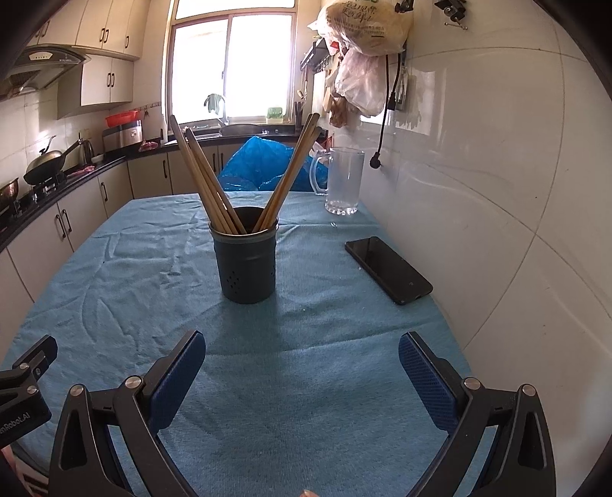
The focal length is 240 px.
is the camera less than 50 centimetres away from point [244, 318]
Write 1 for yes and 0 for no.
1
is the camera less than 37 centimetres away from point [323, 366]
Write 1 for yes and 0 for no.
1
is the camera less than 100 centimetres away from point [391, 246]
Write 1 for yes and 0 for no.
1
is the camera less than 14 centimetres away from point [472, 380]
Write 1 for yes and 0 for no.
1
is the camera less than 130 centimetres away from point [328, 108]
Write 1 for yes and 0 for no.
1
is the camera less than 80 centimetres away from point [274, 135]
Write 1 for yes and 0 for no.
0
